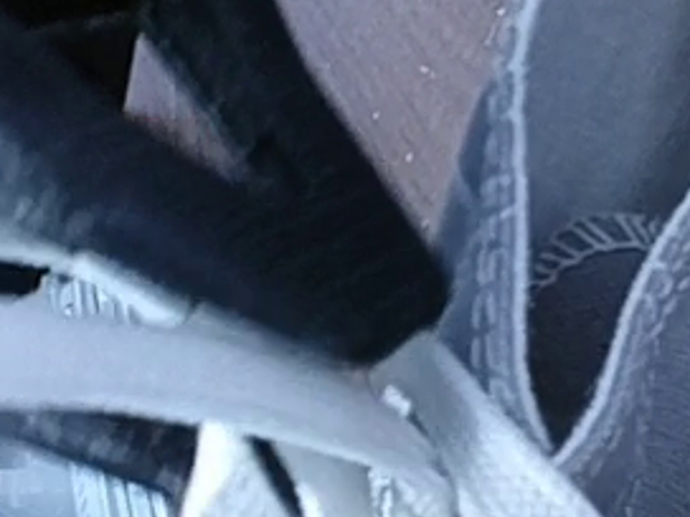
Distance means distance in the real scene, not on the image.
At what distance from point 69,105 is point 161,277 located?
16 mm

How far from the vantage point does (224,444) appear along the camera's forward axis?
3.07 inches

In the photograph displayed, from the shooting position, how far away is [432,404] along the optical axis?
74mm

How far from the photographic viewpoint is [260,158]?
0.279 feet

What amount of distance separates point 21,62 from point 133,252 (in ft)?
0.064

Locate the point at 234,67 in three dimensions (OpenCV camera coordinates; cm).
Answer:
(-1.2, -2.0, 8.9)

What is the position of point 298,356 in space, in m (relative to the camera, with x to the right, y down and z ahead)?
(-0.004, 0.008, 0.073)

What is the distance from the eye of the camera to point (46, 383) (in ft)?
0.213

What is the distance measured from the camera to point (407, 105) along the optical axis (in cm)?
21.4

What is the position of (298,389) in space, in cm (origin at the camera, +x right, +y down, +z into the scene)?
(-0.4, 1.1, 7.1)

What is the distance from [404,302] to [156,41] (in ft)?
0.163

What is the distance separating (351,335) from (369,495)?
0.055 feet

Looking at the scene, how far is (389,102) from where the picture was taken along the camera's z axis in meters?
0.222

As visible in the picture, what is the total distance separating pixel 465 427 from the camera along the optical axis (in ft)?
0.236

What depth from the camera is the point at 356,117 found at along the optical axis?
0.236 metres

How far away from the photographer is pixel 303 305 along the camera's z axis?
6.9cm
